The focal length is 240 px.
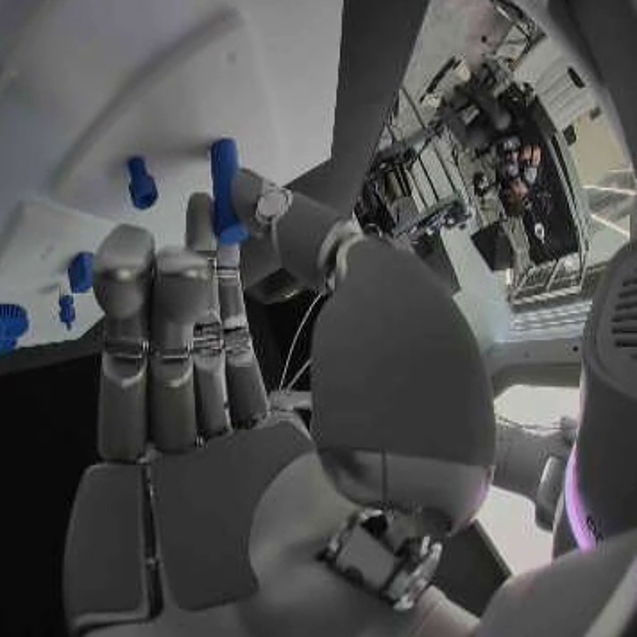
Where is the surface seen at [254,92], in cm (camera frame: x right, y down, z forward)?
(-3.0, -9.4, 9.9)

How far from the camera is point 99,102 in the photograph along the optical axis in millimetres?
50

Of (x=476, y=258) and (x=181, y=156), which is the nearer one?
(x=181, y=156)

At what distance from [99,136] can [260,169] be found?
0.122m

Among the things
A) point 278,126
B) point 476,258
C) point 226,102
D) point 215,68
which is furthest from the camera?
point 476,258

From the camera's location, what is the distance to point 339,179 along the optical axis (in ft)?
0.932

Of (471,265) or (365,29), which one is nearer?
(365,29)

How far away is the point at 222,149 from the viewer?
109 millimetres

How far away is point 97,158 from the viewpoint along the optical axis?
0.067 meters

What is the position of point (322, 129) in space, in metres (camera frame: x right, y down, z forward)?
(0.008, -0.119, 0.168)

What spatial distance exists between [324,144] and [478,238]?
132.93 inches

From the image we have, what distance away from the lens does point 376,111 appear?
7.17 inches

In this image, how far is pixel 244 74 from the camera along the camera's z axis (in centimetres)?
8.5

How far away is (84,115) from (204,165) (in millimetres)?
80

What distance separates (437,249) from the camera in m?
1.380

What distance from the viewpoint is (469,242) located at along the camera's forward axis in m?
2.938

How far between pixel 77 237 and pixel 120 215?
33mm

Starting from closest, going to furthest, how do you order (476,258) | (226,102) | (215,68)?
1. (215,68)
2. (226,102)
3. (476,258)

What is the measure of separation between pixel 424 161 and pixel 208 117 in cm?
322.0

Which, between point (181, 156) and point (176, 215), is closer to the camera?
point (181, 156)

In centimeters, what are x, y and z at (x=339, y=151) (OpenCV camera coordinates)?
(2.5, -13.3, 21.8)

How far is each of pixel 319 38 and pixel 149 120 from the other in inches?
3.59

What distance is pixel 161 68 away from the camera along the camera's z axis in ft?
0.190
